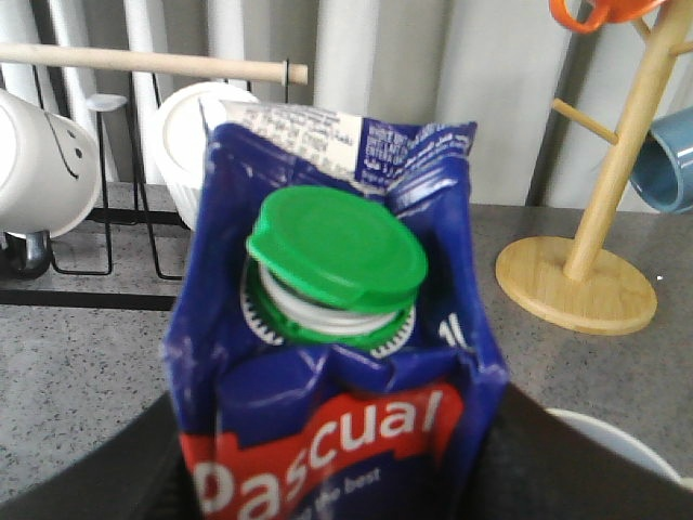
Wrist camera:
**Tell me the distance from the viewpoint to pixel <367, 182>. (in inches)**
Looks like 3.9 in.

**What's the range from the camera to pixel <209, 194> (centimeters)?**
I'd say 8.1 cm.

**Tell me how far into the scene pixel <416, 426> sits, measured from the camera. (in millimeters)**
Depth: 81 mm.

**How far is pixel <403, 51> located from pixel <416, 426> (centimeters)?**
50.6 cm

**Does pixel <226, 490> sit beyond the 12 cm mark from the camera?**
Nope

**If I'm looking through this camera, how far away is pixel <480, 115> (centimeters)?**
Depth: 54.4 cm.

